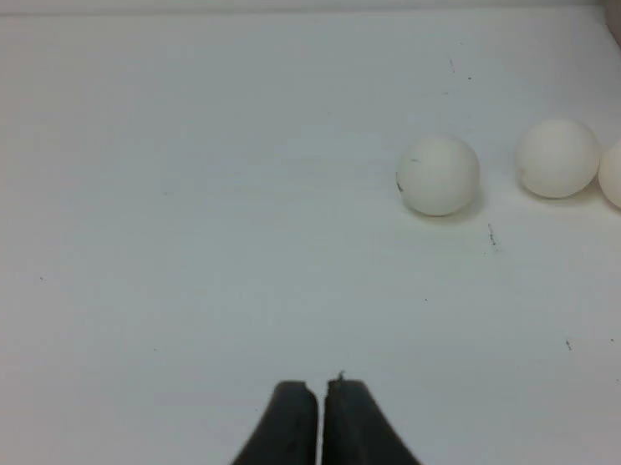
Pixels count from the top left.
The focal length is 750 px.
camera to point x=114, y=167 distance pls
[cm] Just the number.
40.7
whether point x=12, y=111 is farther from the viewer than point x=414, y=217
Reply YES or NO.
YES
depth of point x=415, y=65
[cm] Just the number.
49.3
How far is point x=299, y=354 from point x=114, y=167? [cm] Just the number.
16.6
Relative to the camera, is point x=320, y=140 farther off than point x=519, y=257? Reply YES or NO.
YES
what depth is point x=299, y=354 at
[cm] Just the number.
30.6
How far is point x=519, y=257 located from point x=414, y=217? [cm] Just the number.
5.4
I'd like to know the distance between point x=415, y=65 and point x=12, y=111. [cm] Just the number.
25.1
